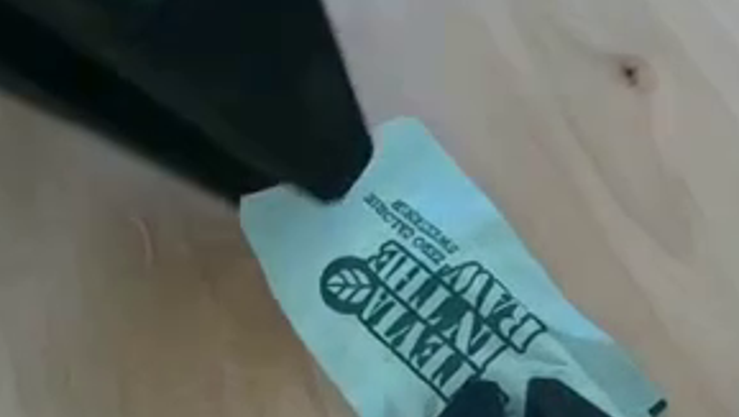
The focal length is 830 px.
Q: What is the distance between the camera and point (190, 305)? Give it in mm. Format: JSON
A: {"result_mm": 128}
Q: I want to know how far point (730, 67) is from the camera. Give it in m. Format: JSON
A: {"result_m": 0.120}
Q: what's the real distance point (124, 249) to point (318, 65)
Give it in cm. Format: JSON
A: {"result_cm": 4.7}
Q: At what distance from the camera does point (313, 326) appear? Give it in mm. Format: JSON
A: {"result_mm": 119}
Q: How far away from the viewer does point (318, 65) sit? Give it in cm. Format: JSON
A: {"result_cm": 11.5}
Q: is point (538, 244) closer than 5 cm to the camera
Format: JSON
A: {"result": false}
